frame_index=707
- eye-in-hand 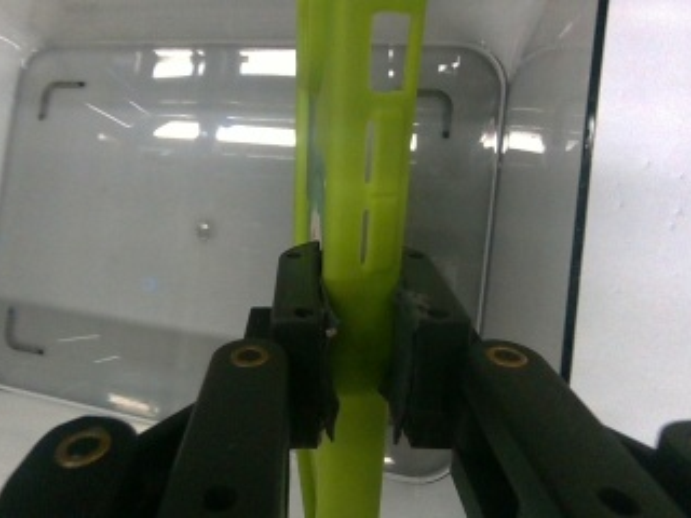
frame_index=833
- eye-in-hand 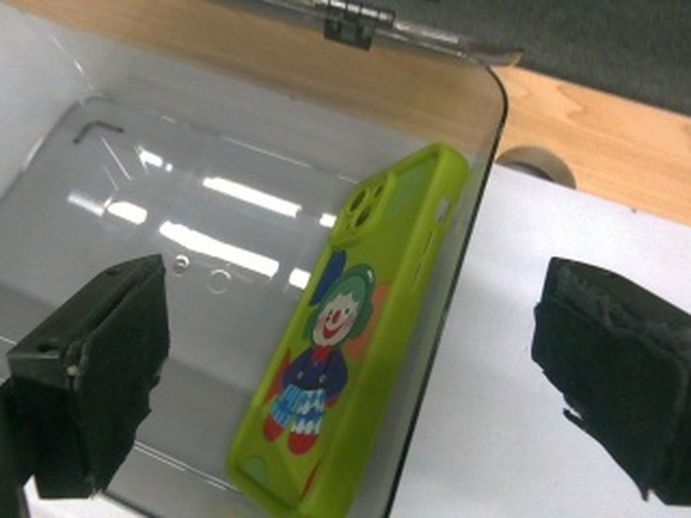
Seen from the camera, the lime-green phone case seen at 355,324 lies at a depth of 0.17 meters.
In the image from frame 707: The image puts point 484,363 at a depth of 0.07 meters.
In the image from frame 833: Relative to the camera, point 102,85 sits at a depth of 0.27 meters.
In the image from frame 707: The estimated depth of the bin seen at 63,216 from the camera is 0.21 meters.
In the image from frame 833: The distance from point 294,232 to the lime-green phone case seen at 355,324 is 0.09 meters.
